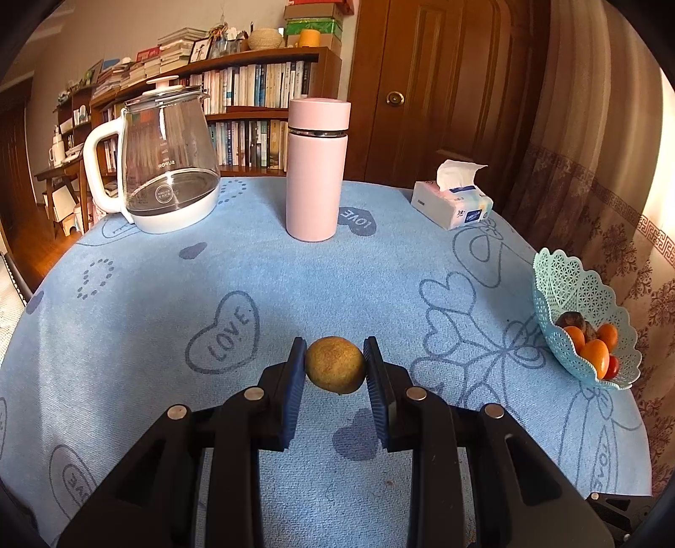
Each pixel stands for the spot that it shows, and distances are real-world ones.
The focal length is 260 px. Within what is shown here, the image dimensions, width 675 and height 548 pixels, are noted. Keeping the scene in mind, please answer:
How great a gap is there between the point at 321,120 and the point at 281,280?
0.159 m

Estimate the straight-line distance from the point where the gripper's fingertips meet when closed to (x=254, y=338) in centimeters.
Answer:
8.9

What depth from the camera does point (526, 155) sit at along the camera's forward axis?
737mm

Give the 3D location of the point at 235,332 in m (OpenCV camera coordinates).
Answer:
(-0.079, 0.044, 0.194)

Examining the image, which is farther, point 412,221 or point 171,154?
point 412,221

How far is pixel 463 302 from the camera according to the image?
9.76 inches

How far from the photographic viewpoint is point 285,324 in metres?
0.207

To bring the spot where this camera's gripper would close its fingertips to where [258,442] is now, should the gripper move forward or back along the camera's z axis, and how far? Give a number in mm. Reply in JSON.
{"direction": "back", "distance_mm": 66}

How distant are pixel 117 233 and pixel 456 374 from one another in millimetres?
433

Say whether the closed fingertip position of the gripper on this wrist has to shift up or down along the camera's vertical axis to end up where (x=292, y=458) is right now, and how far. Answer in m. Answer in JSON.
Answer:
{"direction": "down", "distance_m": 0.075}

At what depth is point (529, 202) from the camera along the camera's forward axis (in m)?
0.728

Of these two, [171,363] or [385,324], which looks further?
[385,324]

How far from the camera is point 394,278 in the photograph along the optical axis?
0.870 ft

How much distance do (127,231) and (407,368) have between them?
37.9cm

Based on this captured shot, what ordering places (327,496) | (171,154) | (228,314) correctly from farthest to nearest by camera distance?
(171,154) → (228,314) → (327,496)

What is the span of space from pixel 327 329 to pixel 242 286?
0.089 metres

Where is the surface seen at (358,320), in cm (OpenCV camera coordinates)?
(2.0, 3.6, 22.1)

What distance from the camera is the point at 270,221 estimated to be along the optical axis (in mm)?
327

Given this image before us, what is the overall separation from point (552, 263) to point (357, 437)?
13.03 inches

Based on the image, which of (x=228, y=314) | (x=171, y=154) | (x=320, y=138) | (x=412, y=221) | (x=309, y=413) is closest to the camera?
(x=309, y=413)

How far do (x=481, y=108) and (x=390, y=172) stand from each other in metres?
0.532

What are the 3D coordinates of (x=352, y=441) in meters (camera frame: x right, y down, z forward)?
(0.011, 0.105, 0.142)

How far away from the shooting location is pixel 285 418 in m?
0.072

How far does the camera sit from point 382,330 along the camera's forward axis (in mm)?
214

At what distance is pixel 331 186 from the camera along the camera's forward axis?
269 mm

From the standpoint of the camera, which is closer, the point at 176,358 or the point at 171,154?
the point at 176,358

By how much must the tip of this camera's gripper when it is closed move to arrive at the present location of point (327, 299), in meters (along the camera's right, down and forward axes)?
(-0.006, -0.015, 0.103)
